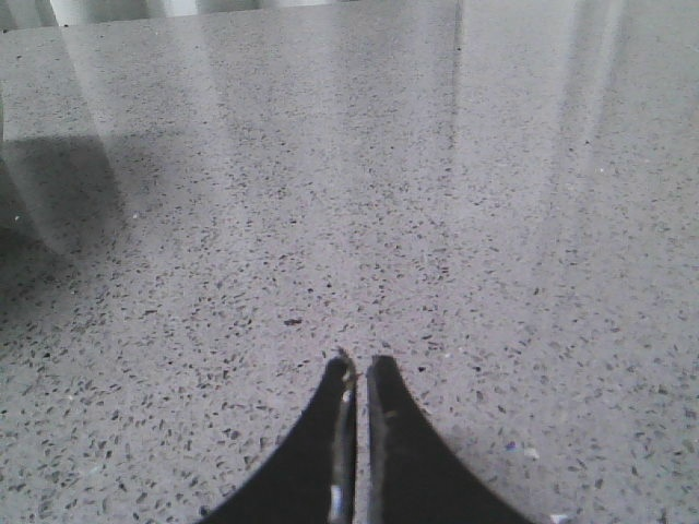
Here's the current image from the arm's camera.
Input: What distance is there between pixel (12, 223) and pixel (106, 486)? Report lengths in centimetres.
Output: Somewhere around 16.8cm.
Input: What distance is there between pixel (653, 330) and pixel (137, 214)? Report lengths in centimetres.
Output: Somewhere around 22.4cm.
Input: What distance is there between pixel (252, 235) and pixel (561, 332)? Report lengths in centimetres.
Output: Somewhere around 13.4cm.
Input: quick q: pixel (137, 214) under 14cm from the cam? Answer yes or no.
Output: no
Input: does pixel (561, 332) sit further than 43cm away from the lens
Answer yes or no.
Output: no
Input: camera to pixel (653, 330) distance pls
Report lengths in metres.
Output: The depth is 0.179m.
